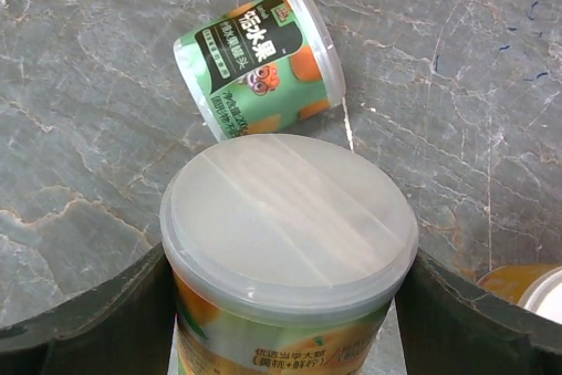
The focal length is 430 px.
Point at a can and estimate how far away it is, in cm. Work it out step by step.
Pixel: (290, 237)
Edges: (164, 242), (374, 335)
Size in pixels = sqrt((374 - 164)^2 + (335 - 242)^2) = 230 px
Physical size: about 6.3 cm
Depth = focal length * physical size / size in pixels = 430 * 6.3 / 230 = 11.8 cm
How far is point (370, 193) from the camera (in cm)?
13.1
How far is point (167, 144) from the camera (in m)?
0.267
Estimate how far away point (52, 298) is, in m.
0.258
